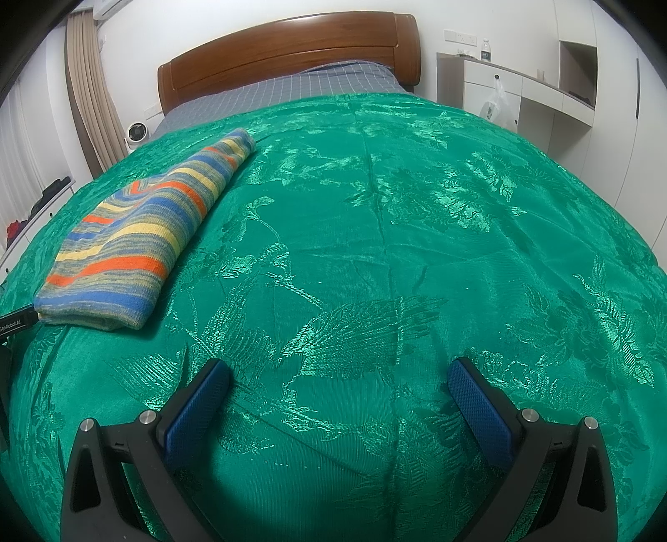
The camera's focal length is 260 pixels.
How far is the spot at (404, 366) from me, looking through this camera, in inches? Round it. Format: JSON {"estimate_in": 4}
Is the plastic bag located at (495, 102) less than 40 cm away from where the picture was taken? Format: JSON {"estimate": false}
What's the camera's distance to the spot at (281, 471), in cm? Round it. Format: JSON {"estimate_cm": 7}
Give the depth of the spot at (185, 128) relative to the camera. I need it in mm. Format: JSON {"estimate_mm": 769}
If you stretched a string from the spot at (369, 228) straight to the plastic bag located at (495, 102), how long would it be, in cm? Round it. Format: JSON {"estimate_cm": 149}
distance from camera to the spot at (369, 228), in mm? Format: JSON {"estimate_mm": 148}
